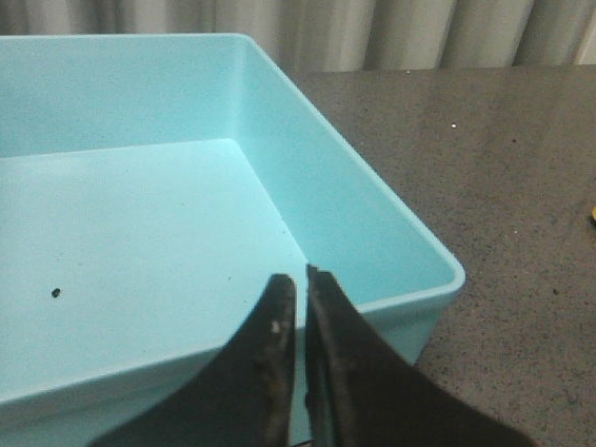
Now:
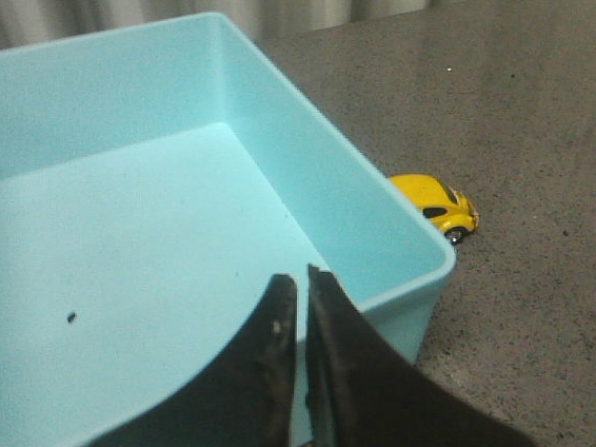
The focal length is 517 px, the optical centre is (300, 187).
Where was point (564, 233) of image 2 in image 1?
[554, 292]
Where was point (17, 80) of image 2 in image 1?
[40, 61]
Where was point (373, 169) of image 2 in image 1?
[384, 187]
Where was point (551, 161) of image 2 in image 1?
[545, 223]
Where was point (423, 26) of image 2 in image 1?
[432, 84]
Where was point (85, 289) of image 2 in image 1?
[71, 273]
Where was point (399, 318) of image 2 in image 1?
[397, 330]
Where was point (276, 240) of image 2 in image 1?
[270, 255]
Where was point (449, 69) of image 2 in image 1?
[453, 125]
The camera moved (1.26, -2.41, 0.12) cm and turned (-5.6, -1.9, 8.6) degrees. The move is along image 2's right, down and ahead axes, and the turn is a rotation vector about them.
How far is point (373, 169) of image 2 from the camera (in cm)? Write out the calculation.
In image 1: (384, 187)
Lens distortion: small
Without the rotation = (384, 187) rotated by (5.6, 1.9, -8.6) degrees = (397, 122)
Parallax in y = 122 - 169 = -47 px
Pixels from centre = 122 - 187 = -65 px
Depth = (focal length * move down - pixels from centre * move ahead) / parallax = (517 * (-2.41) - (-65) * 0.12) / (-47) = (-1245.97 - (-7.8)) / (-47) = -1238.17 / (-47) = 26.3 cm
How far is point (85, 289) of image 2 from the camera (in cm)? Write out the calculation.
In image 1: (71, 273)
Lens distortion: small
Without the rotation = (71, 273) rotated by (5.6, 1.9, -8.6) degrees = (105, 252)
Parallax in y = 252 - 289 = -37 px
Pixels from centre = 252 - 187 = 65 px
Depth = (focal length * move down - pixels from centre * move ahead) / parallax = (517 * (-2.41) - 65 * 0.12) / (-37) = (-1245.97 - 7.8) / (-37) = -1253.77 / (-37) = 33.9 cm
